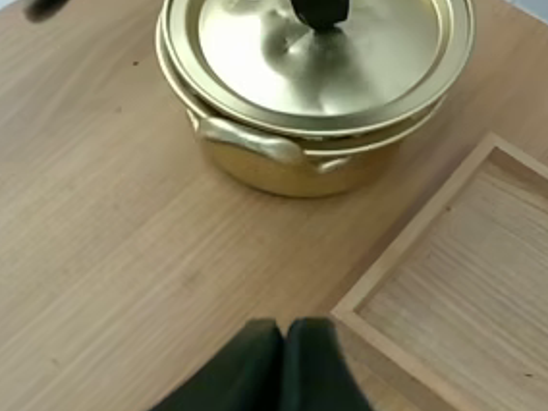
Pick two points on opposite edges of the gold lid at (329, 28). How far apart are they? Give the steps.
Actual size: about 16.9 cm
Edge pixels: (166, 49), (470, 11)
Size in pixels = sqrt((470 - 166)^2 + (49 - 11)^2) = 306 px
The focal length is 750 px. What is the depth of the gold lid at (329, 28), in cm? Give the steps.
Distance from the camera = focal length * actual size / size in pixels = 750 * 16.9 / 306 = 41.4 cm
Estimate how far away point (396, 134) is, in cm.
38.7
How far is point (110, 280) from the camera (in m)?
0.387
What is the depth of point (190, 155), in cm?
44.5
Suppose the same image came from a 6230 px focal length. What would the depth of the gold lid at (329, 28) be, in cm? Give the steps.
Distance from the camera = focal length * actual size / size in pixels = 6230 * 16.9 / 306 = 344.1 cm
